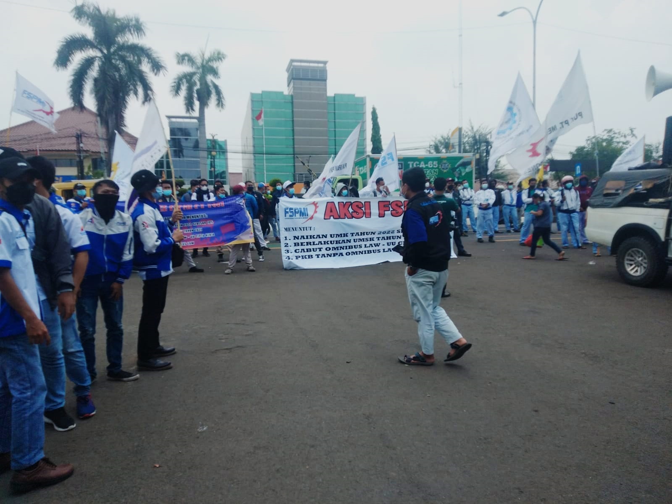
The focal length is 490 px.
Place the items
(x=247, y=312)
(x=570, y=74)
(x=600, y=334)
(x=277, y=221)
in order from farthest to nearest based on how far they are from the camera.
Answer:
(x=277, y=221) > (x=570, y=74) > (x=247, y=312) > (x=600, y=334)

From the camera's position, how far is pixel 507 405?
3844 mm

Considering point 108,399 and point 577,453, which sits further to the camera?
point 108,399

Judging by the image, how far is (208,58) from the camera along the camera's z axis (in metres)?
37.3

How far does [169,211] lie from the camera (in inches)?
441

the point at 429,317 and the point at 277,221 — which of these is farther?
the point at 277,221

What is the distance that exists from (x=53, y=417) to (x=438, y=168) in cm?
2027

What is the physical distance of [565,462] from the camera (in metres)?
3.01

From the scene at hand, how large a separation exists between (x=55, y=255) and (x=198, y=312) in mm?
3881

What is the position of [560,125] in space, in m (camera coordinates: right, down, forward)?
(5.39, -3.03, 11.79)

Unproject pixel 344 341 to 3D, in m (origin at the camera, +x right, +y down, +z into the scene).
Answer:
(0.10, 1.00, 5.52)

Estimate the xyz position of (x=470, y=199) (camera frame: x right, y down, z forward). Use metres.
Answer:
(4.47, -1.74, 16.34)

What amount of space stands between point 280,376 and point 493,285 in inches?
209

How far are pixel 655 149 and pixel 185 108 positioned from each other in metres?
35.9

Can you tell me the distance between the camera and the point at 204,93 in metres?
36.7

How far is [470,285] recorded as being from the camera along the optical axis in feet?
28.4

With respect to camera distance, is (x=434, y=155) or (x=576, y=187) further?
(x=434, y=155)

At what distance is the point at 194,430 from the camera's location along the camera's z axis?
349cm

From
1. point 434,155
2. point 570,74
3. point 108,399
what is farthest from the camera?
point 434,155

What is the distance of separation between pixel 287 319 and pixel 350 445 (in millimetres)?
3378

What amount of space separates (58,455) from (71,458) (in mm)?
105

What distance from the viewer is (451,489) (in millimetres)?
2744

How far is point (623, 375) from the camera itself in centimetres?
443
